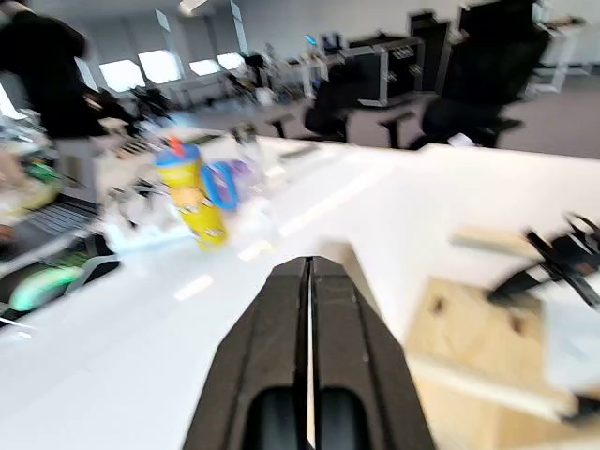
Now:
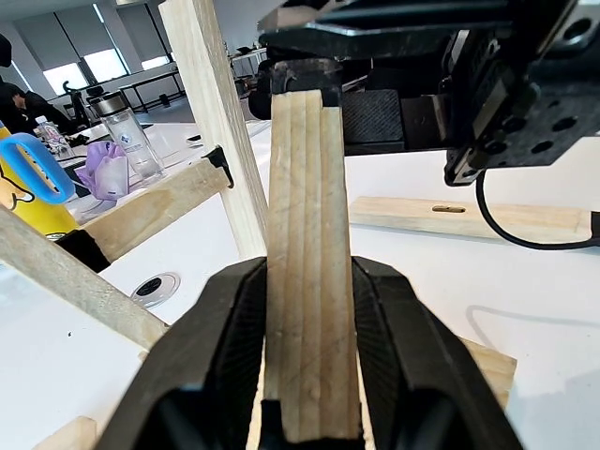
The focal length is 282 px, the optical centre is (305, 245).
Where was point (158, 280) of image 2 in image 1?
hidden
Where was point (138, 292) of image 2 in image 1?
hidden
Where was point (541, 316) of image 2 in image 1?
out of view
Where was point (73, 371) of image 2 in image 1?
hidden
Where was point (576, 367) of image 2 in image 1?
out of view
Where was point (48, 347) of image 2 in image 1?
hidden
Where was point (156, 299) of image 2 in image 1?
hidden
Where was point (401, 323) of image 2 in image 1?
on the gripper
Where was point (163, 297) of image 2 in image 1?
hidden
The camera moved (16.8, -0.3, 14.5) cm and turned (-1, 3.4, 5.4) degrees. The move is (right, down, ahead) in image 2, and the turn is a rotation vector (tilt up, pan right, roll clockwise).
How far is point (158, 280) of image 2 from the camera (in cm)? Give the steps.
In image 1: hidden, so can't triangulate
Estimated depth ≈ 34.7 cm
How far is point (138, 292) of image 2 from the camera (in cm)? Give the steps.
In image 1: hidden, so can't triangulate
Estimated depth ≈ 33.7 cm
